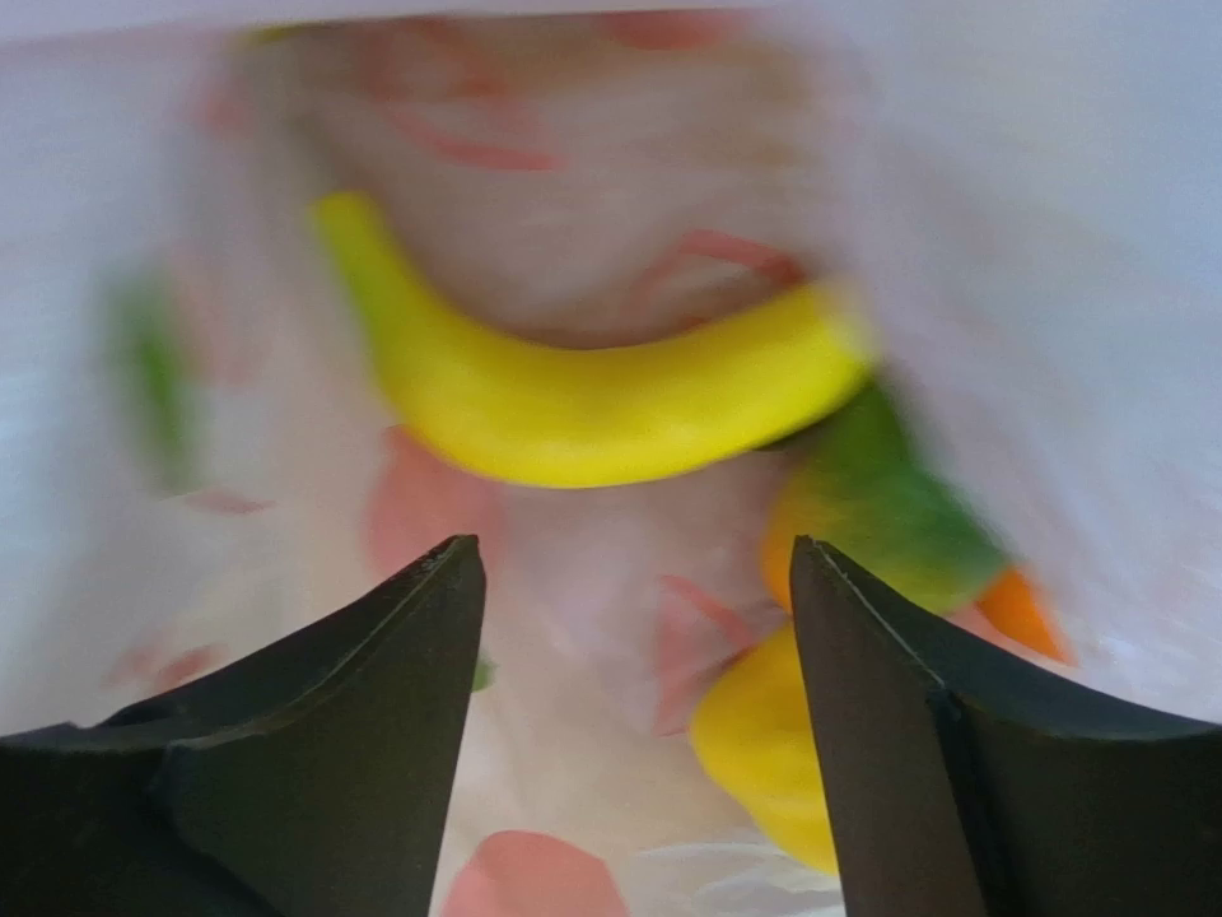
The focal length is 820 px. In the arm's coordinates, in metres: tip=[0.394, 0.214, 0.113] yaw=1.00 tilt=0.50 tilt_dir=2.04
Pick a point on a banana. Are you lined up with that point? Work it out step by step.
Banana: pixel (601, 401)
Spot straight below the gripper: (569, 408)
Offset right in the image ~ 0.009 m
Offset up in the image ~ 0.000 m
Image right, in the arm's axes = (cos(yaw), sin(yaw)) = (cos(1.00), sin(1.00)) = (0.540, 0.841)
Image up, in the arm's axes = (-sin(yaw), cos(yaw)) = (-0.841, 0.540)
Move = offset right * image right + offset up * image up = 0.009 * (0.540, 0.841) + 0.000 * (-0.841, 0.540) = (0.005, 0.008) m
Goal = tip + move = (0.394, 0.214) + (0.005, 0.008) = (0.399, 0.222) m
Distance to move = sqrt(0.005**2 + 0.008**2) = 0.009 m
Lined up (within 0.02 m)? 0.009 < 0.02, so yes
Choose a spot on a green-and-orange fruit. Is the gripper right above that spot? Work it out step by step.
Green-and-orange fruit: pixel (887, 507)
Spot straight below the gripper: (569, 408)
Offset right in the image ~ 0.093 m
Offset up in the image ~ -0.041 m
Image right, in the arm's axes = (cos(yaw), sin(yaw)) = (cos(1.00), sin(1.00)) = (0.540, 0.841)
Image up, in the arm's axes = (-sin(yaw), cos(yaw)) = (-0.841, 0.540)
Move = offset right * image right + offset up * image up = 0.093 * (0.540, 0.841) + (-0.041) * (-0.841, 0.540) = (0.085, 0.056) m
Goal = tip + move = (0.394, 0.214) + (0.085, 0.056) = (0.479, 0.270) m
Distance to move = sqrt(0.085**2 + 0.056**2) = 0.102 m
Lined up (within 0.02 m)? 0.102 >= 0.02, so no
